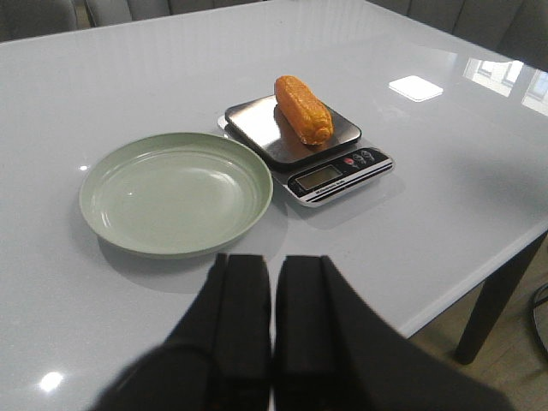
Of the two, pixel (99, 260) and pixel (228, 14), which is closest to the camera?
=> pixel (99, 260)
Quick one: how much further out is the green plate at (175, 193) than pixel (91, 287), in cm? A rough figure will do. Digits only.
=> 9
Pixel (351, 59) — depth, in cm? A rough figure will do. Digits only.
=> 80
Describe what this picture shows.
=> A round plate sits on a shiny white table beside a digital scale with an orange, elongated object on it, with dark gripper fingers at the bottom edge.
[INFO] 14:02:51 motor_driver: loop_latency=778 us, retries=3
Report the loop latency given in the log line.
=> The loop latency is 778 us.
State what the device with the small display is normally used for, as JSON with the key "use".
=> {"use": "weighing things"}
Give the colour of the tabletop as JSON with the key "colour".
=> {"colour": "white"}
